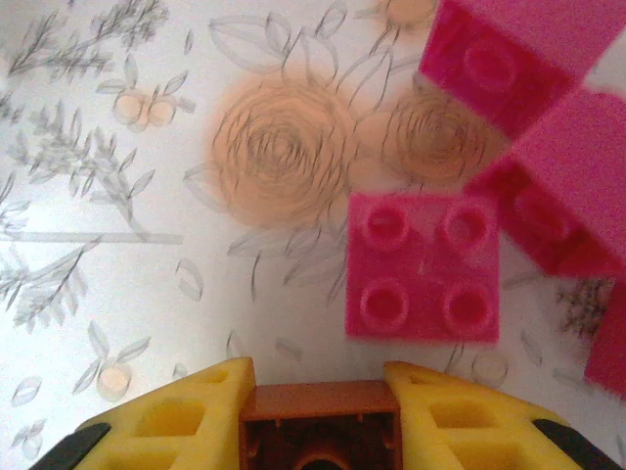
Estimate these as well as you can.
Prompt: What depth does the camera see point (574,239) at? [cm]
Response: Estimated at 7.9 centimeters.

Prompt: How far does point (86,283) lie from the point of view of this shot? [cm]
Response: Roughly 10.6 centimeters.

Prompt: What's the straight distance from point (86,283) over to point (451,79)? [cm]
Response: Straight line: 11.3 centimeters.

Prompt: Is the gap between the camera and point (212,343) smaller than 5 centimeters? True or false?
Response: False

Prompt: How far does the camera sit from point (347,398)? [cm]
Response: That's 8.2 centimeters.

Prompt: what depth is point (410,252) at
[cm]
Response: About 7.8 centimeters.

